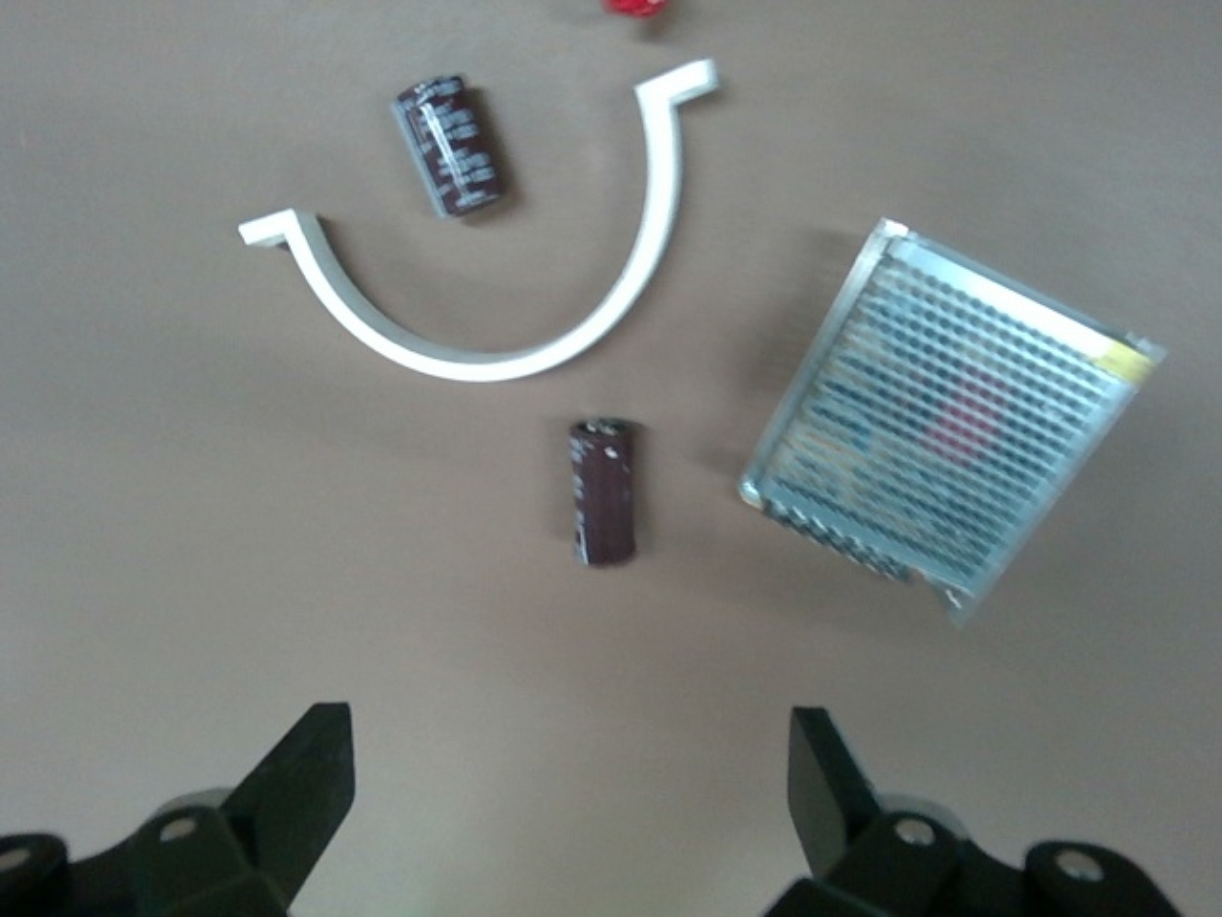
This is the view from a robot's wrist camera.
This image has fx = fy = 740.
Which of the dark cylindrical capacitor at (600, 444) or the white curved strip at (659, 96) is the shorter distance from the camera? Reply in plain English.
Closer: the white curved strip
From this photo, how wide is the dark cylindrical capacitor at (600, 444)? Reply in plain English.
Around 2.5 cm across.
Measure the dark cylindrical capacitor at (600, 444) for me, longest side. Reply in plain English.
6.5 cm, roughly.
